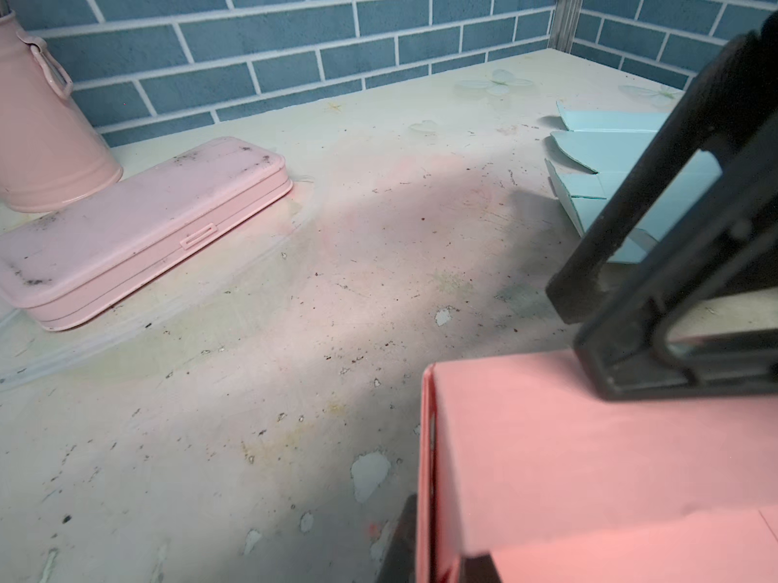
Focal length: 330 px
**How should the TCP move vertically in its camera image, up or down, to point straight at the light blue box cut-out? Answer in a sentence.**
Move up in the image.

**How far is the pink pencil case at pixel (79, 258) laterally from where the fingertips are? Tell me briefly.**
Close to 22.7 cm to the left.

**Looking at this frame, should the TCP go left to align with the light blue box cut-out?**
no

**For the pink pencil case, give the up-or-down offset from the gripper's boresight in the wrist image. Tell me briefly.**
Estimate: 2.6 cm up.

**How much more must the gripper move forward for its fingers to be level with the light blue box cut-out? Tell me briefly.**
36.9 cm in the pointing direction.

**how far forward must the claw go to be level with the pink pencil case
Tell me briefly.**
14.7 cm or so.

